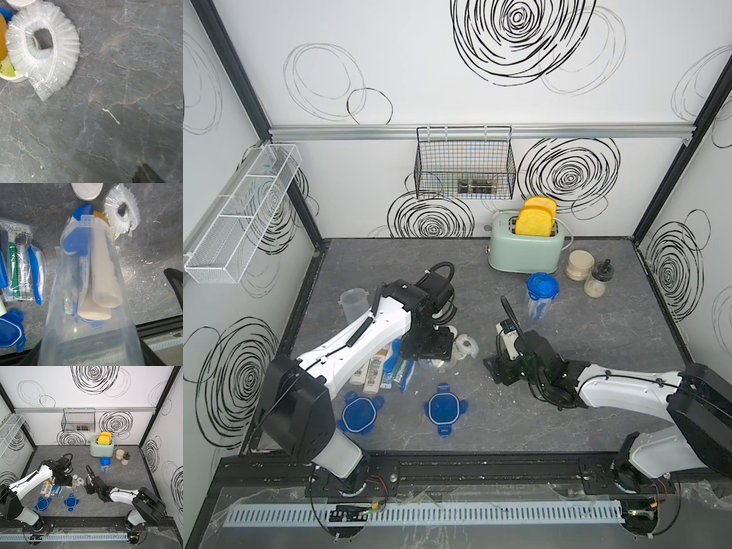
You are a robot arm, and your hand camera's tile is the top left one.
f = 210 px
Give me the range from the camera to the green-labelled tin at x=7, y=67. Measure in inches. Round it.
Its depth is about 7 in.
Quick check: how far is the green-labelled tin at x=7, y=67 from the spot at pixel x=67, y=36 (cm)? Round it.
Around 6 cm, point to point.
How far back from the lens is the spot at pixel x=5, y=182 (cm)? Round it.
It's about 16 cm away.
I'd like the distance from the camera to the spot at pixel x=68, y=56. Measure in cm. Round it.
I'd say 16 cm.
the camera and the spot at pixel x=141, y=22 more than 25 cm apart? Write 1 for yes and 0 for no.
0
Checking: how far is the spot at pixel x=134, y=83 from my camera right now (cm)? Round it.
About 17 cm from the camera.
